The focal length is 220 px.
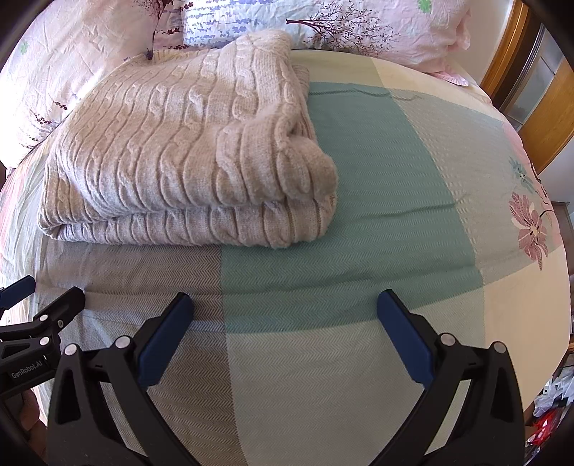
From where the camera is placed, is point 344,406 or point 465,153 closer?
point 344,406

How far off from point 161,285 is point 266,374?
8.3 cm

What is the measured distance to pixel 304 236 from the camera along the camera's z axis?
0.383ft

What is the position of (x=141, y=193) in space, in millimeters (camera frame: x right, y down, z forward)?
(-75, -20, 96)

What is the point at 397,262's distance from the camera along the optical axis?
0.125m

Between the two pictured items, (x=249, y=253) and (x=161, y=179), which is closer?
(x=161, y=179)

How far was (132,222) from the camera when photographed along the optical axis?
0.384ft

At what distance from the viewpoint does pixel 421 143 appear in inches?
6.61

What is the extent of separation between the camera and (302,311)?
11.5 cm

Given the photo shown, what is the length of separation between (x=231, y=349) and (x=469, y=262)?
0.174 metres

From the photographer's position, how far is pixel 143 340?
0.213ft

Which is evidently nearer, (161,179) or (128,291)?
(161,179)

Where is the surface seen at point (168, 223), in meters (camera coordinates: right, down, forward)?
(-0.069, -0.005, 0.115)

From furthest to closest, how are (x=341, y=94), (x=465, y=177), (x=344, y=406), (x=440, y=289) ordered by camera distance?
1. (x=341, y=94)
2. (x=465, y=177)
3. (x=440, y=289)
4. (x=344, y=406)

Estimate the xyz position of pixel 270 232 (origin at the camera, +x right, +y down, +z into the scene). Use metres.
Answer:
(-0.008, 0.000, 0.112)

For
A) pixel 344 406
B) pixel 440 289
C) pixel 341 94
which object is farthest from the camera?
pixel 341 94

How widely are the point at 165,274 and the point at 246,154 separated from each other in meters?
0.091

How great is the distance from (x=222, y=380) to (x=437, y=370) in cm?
10.6

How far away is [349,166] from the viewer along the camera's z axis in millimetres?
154

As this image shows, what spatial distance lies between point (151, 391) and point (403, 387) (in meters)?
0.156

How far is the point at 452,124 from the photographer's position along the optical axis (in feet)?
0.614

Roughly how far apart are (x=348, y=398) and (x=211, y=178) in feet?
0.443

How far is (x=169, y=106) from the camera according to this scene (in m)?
0.116
